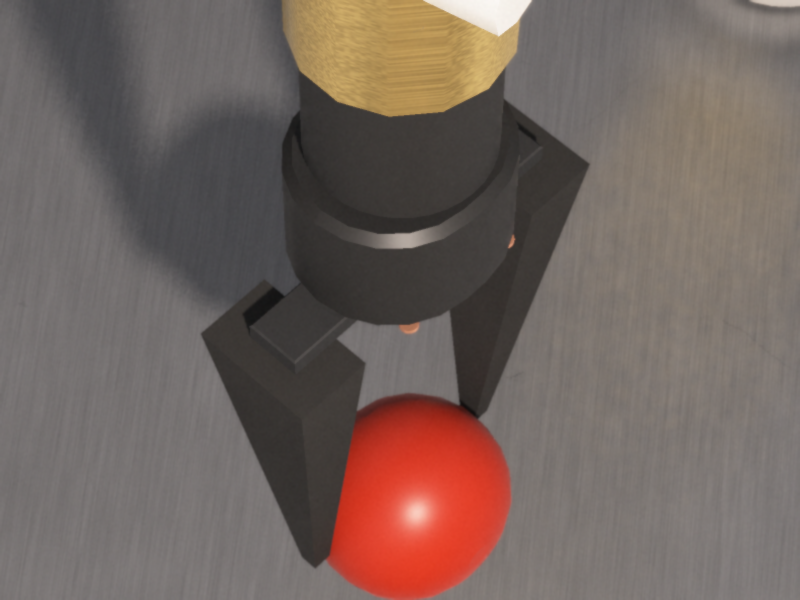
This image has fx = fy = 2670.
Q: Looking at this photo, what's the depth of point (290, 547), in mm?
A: 1075 mm
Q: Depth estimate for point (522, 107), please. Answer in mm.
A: 1135 mm
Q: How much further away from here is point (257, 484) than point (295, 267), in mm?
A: 439 mm
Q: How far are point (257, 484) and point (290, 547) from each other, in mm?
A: 29 mm
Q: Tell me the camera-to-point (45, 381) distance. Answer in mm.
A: 1095 mm
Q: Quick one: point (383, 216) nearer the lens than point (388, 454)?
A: yes
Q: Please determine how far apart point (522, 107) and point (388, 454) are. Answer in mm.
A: 419 mm
